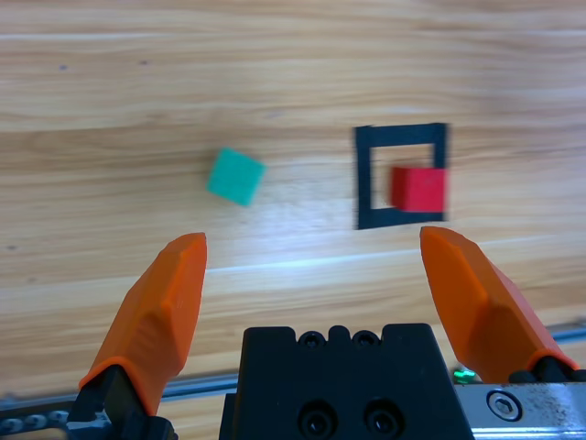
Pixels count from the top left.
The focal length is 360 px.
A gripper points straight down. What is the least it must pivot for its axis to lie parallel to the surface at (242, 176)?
89 deg
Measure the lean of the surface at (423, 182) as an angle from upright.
89 deg
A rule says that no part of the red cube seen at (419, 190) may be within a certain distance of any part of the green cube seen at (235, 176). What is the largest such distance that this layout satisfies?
12.8cm
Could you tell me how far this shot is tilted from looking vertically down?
13 deg
